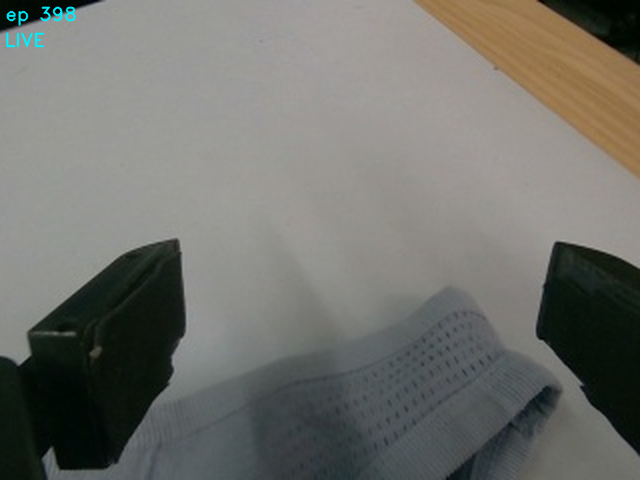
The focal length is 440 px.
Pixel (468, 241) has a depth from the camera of 18.9 cm.
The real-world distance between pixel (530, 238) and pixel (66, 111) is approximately 25.0 cm.
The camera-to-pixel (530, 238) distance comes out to 18.9 cm.
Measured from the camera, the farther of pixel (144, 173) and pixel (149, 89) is pixel (149, 89).
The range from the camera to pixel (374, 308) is 17.4 cm.
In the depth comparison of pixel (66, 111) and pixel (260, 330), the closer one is pixel (260, 330).
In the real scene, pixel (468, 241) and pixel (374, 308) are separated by 5.3 cm, point to point.
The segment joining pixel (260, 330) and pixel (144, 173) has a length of 10.4 cm.
